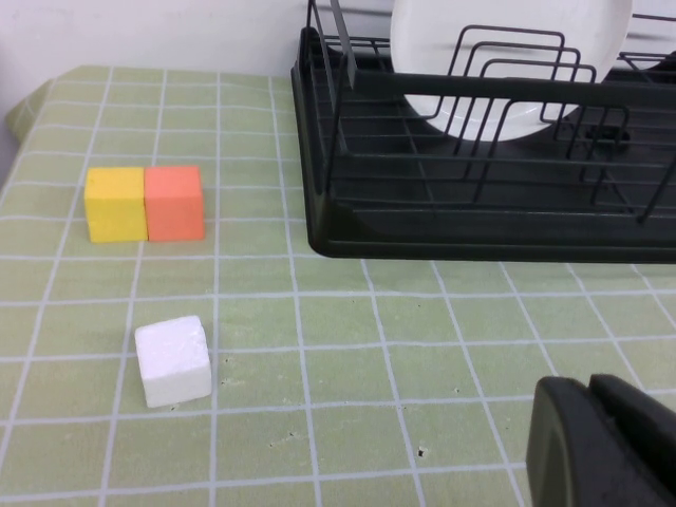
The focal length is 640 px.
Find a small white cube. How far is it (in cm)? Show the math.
Position in the image: (174, 360)
Endpoints: (166, 321), (182, 402)
Size in pixels = √((182 - 166)² + (402 - 321)²) = 83 px
Physical size ≈ 4.2 cm
Depth = focal length × physical size / size in pixels = 640 × 4.2 / 83 = 32.4 cm
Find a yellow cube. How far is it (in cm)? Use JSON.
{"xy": [114, 204], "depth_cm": 40.5}
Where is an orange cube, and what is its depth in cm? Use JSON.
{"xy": [174, 202], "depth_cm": 41.1}
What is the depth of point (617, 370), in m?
0.37
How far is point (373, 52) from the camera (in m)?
0.66
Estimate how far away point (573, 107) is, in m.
0.53
